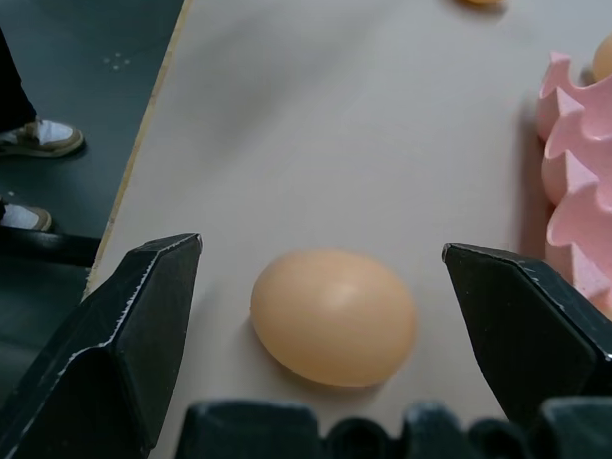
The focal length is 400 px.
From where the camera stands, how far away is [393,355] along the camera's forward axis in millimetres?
107

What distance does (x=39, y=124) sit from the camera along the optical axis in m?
1.087

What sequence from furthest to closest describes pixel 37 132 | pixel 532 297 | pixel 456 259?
pixel 37 132 > pixel 456 259 > pixel 532 297

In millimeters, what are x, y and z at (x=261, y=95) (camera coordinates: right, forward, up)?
(-21, 188, 64)

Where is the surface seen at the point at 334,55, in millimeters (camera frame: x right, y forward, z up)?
(16, 214, 95)

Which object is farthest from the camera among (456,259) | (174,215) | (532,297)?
(174,215)

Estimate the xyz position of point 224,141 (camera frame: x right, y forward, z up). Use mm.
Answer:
(-35, 169, 38)

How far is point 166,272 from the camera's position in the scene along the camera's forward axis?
76mm

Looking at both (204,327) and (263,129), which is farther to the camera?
(263,129)

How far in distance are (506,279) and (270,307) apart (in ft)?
0.196

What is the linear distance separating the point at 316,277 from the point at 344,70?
0.458 ft

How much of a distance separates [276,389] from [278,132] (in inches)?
4.29

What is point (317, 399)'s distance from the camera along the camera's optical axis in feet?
0.387

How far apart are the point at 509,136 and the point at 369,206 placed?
9.6 centimetres

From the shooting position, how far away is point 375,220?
6.28 inches

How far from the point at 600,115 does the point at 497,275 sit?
0.176 metres

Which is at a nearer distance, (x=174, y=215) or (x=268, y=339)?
(x=268, y=339)

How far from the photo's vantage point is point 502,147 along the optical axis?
0.649ft

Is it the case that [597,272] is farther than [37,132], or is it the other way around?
[37,132]

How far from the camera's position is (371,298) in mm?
112

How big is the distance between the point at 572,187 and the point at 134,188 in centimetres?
16.1

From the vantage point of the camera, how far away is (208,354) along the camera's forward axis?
0.119m

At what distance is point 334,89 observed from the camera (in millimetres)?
200
